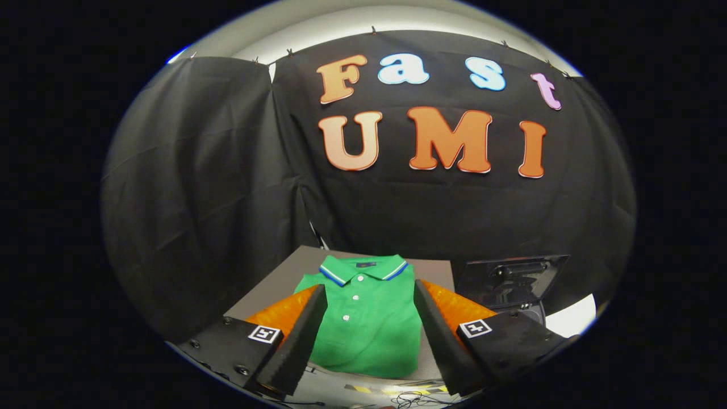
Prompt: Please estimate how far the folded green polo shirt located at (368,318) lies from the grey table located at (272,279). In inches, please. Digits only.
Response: 8.6

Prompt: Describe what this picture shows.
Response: A fisheye view from a gripper shows a folded green polo shirt on a grey surface, with colourful letters spelling "Fast UMI" on a black curtain behind it.

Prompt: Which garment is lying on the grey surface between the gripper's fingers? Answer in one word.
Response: Shirt

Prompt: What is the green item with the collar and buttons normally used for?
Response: Wearing on the upper body

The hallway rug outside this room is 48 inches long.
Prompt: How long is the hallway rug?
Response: 48 inches

